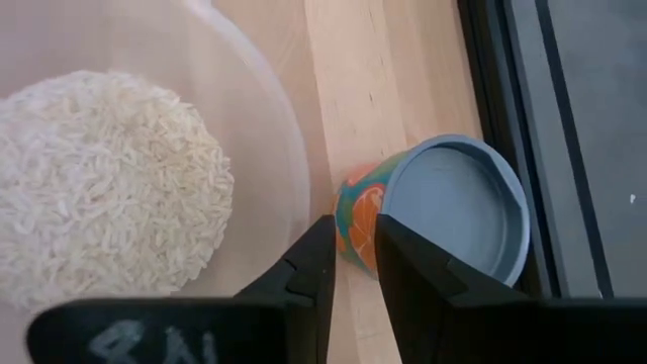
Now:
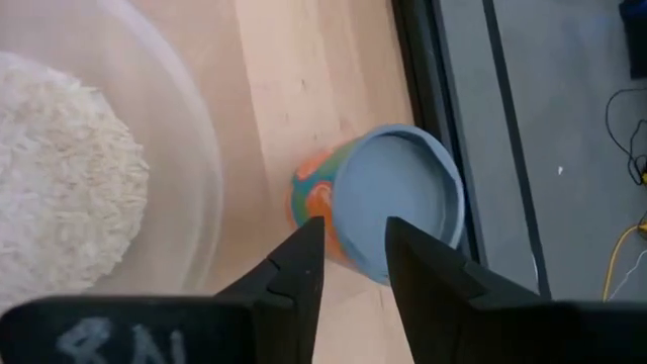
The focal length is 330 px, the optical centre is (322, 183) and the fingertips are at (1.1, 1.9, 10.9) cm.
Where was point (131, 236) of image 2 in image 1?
[215, 244]
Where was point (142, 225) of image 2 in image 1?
[224, 235]
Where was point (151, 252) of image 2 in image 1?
[231, 261]
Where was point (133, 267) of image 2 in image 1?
[215, 274]
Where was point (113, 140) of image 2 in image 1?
[205, 152]
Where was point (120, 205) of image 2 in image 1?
[207, 215]
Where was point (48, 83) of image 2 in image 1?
[152, 99]
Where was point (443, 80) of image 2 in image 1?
[517, 93]
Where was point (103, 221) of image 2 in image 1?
[192, 229]
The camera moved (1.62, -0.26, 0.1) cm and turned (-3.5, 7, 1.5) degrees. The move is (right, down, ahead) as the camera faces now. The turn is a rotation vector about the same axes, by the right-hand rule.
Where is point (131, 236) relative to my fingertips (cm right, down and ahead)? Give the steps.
Same point in image 1: (215, 244)
Lens distortion: small
Without the rotation = (215, 244) rotated by (3.5, -7, -1.5) degrees = (171, 229)
Shift in x = 171 - 131 = 40 px
Pixels from centre = 171 - 322 = -151 px
Depth = (focal length * move right - pixels from centre * move ahead) / shift = (330 * 1.62 - (-151) * 0.1) / 40 = (534.6 - (-15.1)) / 40 = 549.7 / 40 = 13.7 cm
Right of the camera = (x - centre x) * depth / focal length = (131 - 322) * 13.7 / 330 = -7.9 cm
Down from the camera = (y - centre y) * depth / focal length = (236 - 183) * 13.7 / 330 = 2.2 cm
Offset = (right, down, depth) - fingertips = (-7.9, 2.2, 13.7) - (1.1, 1.9, 10.9) = (-9.0, 0.3, 2.8) cm
Would closing now pinch that exact spot? no
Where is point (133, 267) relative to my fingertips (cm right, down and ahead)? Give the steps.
Same point in image 1: (215, 274)
Lens distortion: small
Without the rotation = (215, 274) rotated by (3.5, -7, -1.5) degrees = (173, 260)
Shift in x = 173 - 133 = 40 px
Pixels from centre = 173 - 322 = -149 px
Depth = (focal length * move right - pixels from centre * move ahead) / shift = (330 * 1.62 - (-149) * 0.1) / 40 = (534.6 - (-14.9)) / 40 = 549.5 / 40 = 13.7 cm
Right of the camera = (x - centre x) * depth / focal length = (133 - 322) * 13.7 / 330 = -7.8 cm
Down from the camera = (y - centre y) * depth / focal length = (267 - 183) * 13.7 / 330 = 3.5 cm
Offset = (right, down, depth) - fingertips = (-7.8, 3.5, 13.7) - (1.1, 1.9, 10.9) = (-8.9, 1.6, 2.8) cm
Would closing now pinch that exact spot? no
